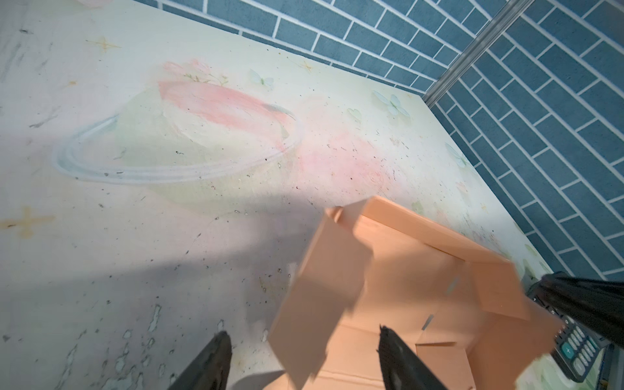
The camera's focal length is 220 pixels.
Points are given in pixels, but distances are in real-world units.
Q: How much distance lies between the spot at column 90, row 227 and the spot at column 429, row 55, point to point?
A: About 82.7 cm
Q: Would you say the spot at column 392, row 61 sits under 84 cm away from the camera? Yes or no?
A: Yes
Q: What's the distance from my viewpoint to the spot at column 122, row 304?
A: About 15.0 cm
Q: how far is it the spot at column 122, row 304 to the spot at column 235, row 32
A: About 43.9 cm
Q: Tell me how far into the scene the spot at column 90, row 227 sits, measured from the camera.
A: About 16.3 cm
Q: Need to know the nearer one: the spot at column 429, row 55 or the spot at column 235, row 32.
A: The spot at column 235, row 32
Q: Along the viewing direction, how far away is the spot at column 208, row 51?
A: About 32.6 cm
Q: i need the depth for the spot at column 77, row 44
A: About 23.4 cm
